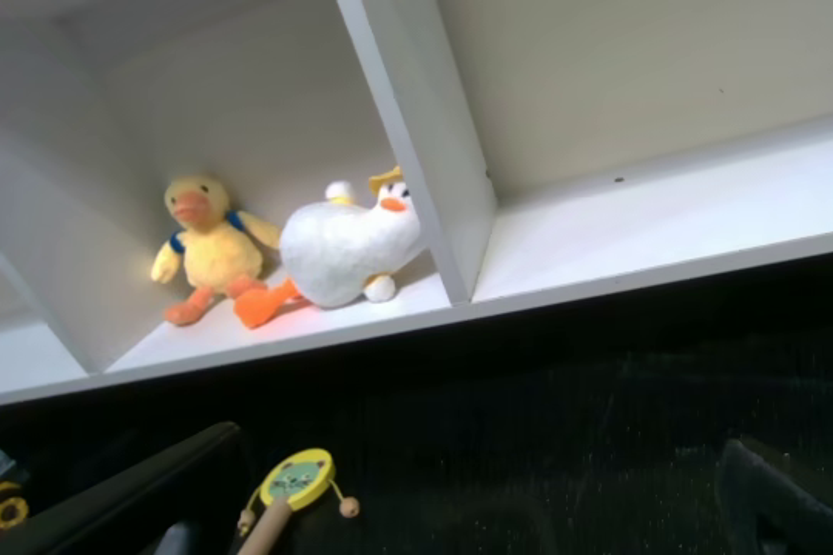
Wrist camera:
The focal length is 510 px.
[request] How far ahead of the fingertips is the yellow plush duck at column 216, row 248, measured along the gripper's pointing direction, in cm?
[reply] 32.8 cm.
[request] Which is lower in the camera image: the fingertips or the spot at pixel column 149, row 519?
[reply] The spot at pixel column 149, row 519.
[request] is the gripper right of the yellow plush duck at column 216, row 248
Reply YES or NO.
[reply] YES.
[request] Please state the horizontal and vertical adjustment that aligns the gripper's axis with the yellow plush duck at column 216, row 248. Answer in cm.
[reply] 24.8 cm to the left, then 11.1 cm down.
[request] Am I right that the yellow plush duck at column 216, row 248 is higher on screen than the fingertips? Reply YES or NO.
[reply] YES.
